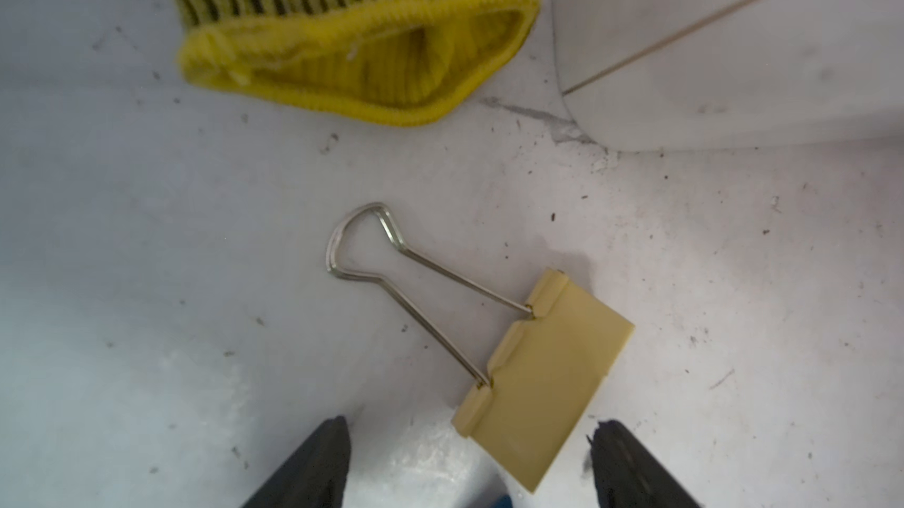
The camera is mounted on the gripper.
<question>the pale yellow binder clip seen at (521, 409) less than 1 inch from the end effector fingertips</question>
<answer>Yes.</answer>
